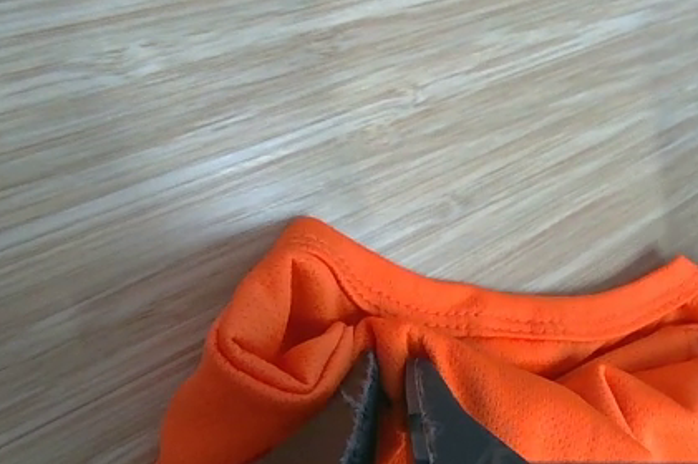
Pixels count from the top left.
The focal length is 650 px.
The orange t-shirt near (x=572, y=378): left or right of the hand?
right

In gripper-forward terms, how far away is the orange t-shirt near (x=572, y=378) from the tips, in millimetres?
about 10 mm

